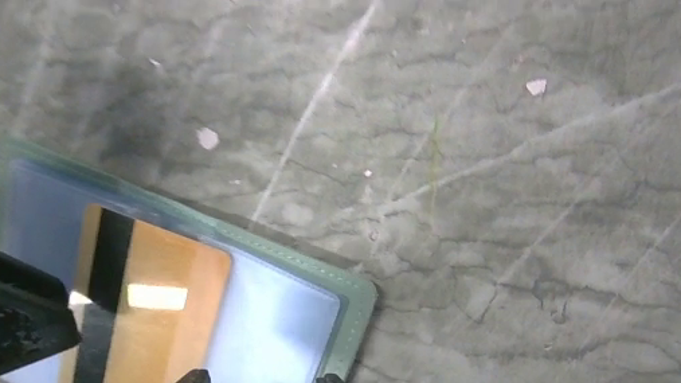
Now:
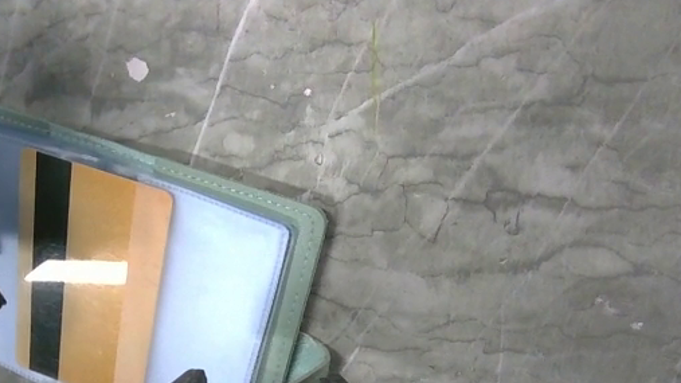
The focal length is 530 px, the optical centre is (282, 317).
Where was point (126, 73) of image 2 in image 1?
[197, 141]
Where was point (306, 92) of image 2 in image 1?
[367, 173]
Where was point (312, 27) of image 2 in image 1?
[377, 116]
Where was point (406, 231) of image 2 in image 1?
[453, 311]
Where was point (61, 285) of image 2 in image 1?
[110, 334]
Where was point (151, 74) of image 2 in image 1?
[220, 144]
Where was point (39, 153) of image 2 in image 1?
[105, 210]
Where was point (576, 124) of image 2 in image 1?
[627, 225]
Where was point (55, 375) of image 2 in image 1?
out of view
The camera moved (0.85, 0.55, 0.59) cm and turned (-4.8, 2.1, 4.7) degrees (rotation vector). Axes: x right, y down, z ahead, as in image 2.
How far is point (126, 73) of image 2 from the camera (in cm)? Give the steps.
In image 1: (197, 141)
Lens distortion: small
Corrected for the turn = (197, 141) rotated by (4.8, -2.1, -4.7) degrees = (157, 98)
Parallax in x = 157 - 126 = 31 px
Pixels from centre = 157 - 282 = -125 px
Depth = (focal length × move right - pixels from centre × move ahead) / parallax = (530 × 0.85 - (-125) × 0.59) / 31 = (450.5 - (-73.75)) / 31 = 524.25 / 31 = 16.9 cm
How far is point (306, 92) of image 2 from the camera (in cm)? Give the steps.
In image 1: (367, 173)
Lens distortion: small
Corrected for the turn = (367, 173) rotated by (4.8, -2.1, -4.7) degrees = (335, 119)
Parallax in x = 335 - 306 = 29 px
Pixels from centre = 335 - 282 = 53 px
Depth = (focal length × move right - pixels from centre × move ahead) / parallax = (530 × 0.85 - 53 × 0.59) / 29 = (450.5 - 31.27) / 29 = 419.23 / 29 = 14.5 cm
